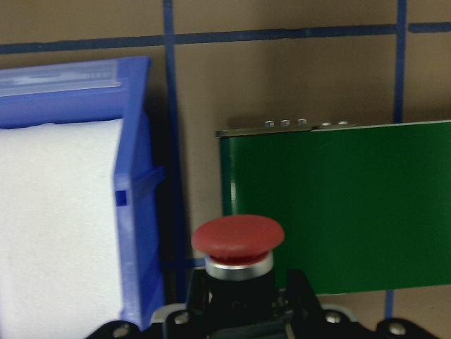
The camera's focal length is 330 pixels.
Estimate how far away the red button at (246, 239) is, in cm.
15.0
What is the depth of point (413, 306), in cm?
38.4
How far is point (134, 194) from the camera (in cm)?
22.4
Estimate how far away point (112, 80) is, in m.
0.277
